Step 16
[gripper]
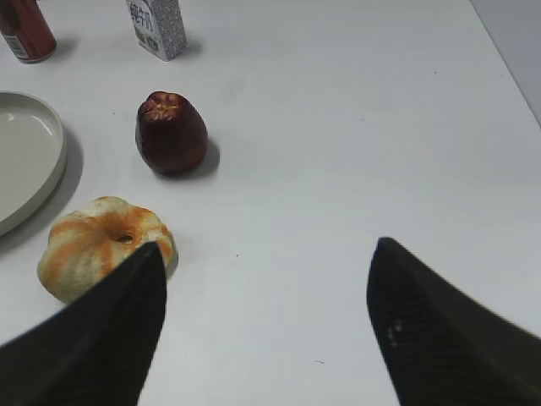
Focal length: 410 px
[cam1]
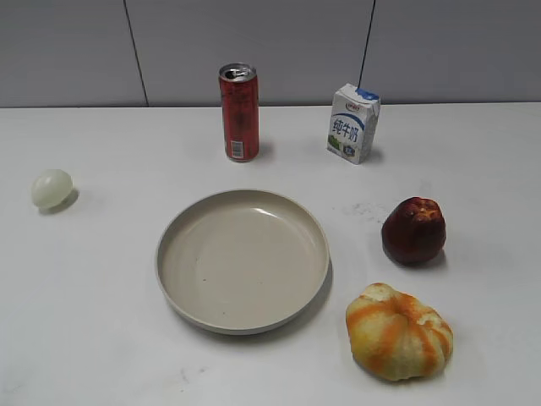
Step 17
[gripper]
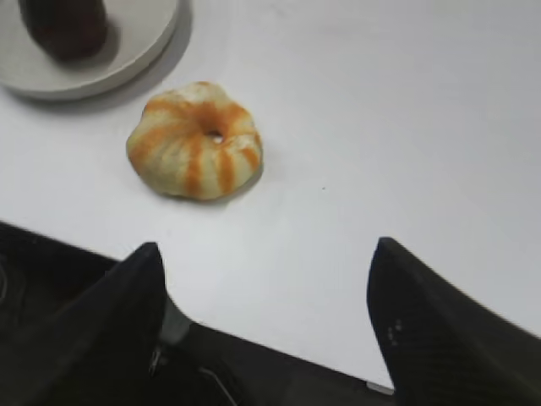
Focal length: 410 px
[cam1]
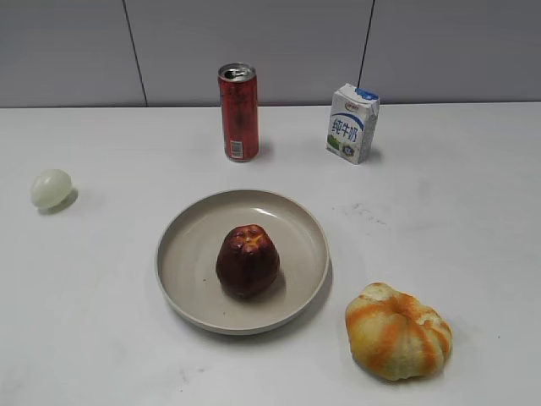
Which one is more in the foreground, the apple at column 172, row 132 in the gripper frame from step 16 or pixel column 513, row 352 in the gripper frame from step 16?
pixel column 513, row 352 in the gripper frame from step 16
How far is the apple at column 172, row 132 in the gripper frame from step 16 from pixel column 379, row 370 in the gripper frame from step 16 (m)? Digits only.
0.264
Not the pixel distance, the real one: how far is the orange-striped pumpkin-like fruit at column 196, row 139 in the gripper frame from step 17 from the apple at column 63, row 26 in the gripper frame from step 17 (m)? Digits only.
0.160
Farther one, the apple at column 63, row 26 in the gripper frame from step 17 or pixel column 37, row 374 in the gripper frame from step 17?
apple at column 63, row 26 in the gripper frame from step 17
